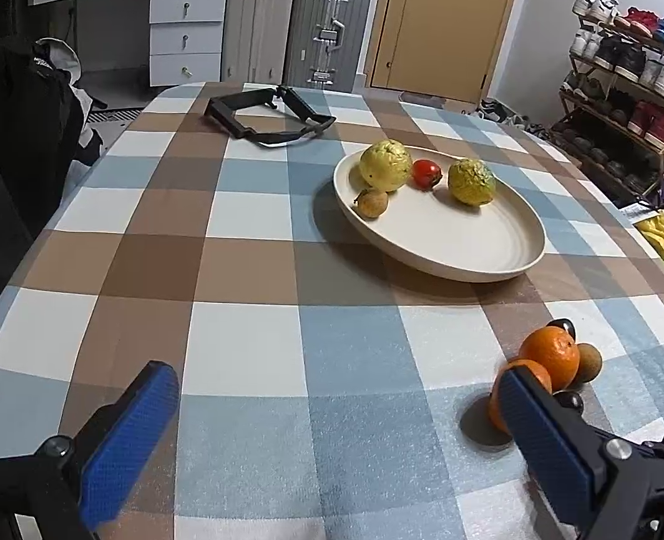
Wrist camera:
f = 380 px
[request] Camera-wise, the oranges located at (551, 359) or the spot at pixel (236, 264), which is closer?
[reply] oranges located at (551, 359)
[request] What's the camera depth reading for the spot at pixel (152, 65), in mm? Number only.
[reply] 1596
[request] How far is the shoe rack located at (636, 68) from me, looking through this camera, in mm? Number only.
[reply] 1262
[request] What distance separates the plate located at (448, 243) from the camera, in mm? Number only.
[reply] 351
[request] For this photo, is the spot at pixel (422, 282) or the spot at pixel (76, 166) closer to the camera?
[reply] spot at pixel (422, 282)
[request] Estimate the camera's range to the spot at pixel (191, 524). I need it in mm. Number only.
[reply] 148
[request] What depth does the camera see the spot at pixel (469, 225) at, in mm? Number only.
[reply] 382
[request] Depth to the spot at pixel (203, 186), please. I need it in mm. Number only.
[reply] 363
